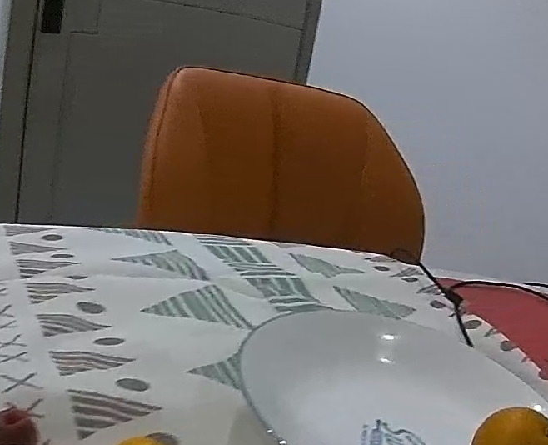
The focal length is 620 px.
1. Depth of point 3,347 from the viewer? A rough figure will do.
33 centimeters
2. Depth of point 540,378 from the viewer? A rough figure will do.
46 centimeters
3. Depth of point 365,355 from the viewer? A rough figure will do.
39 centimeters
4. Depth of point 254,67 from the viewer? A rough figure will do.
190 centimeters
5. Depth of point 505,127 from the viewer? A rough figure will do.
124 centimeters
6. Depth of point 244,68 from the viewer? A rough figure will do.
188 centimeters
